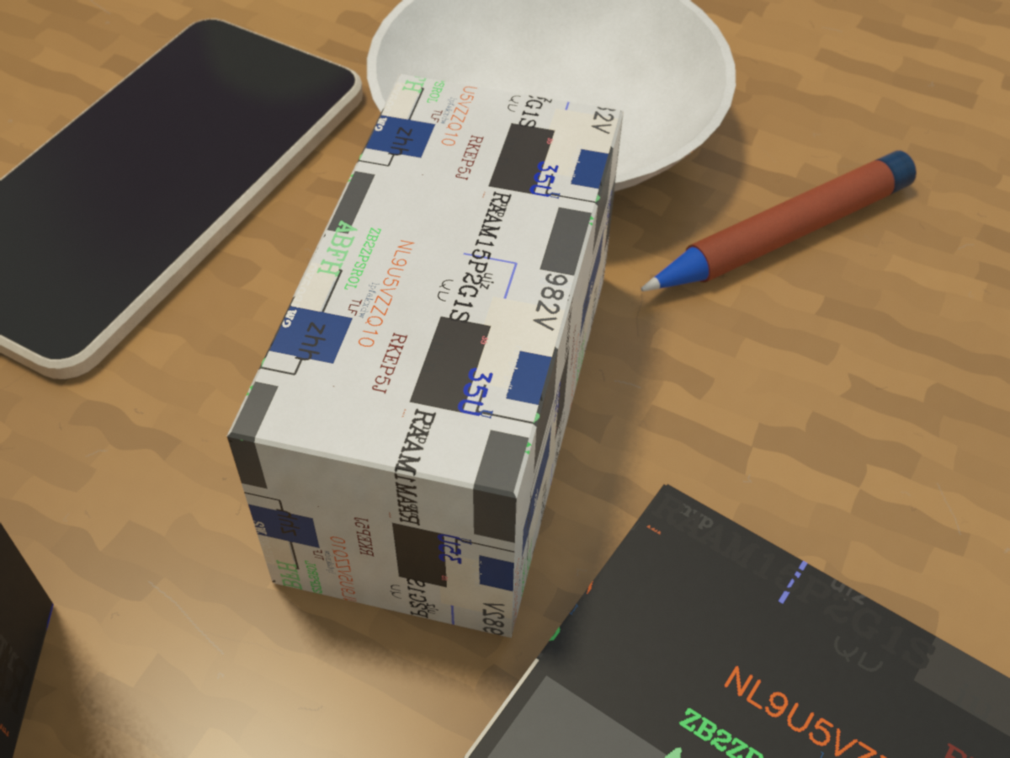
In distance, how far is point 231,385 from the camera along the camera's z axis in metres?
0.338

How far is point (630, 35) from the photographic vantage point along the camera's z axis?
1.380 ft

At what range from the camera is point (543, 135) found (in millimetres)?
305

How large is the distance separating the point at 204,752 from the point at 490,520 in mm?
92

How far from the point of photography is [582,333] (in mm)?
321

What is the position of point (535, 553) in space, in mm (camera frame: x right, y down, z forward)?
(8, 46, 305)

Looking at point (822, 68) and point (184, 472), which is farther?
point (822, 68)

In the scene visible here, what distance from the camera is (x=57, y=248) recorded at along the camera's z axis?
0.359 meters

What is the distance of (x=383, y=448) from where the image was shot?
0.797 ft

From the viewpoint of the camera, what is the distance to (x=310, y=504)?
260 mm

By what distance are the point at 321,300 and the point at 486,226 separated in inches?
1.80

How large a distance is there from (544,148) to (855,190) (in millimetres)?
127

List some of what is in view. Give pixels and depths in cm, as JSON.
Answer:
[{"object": "phone", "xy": [152, 186], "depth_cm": 37.7}, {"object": "bowl", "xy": [574, 63], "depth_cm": 42.5}]

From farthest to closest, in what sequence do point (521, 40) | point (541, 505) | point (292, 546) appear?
1. point (521, 40)
2. point (541, 505)
3. point (292, 546)

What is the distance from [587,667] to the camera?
0.881ft

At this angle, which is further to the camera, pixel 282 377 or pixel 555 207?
pixel 555 207

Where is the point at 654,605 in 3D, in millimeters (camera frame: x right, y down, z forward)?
(36, 55, 278)

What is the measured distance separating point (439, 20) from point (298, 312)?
0.189 m
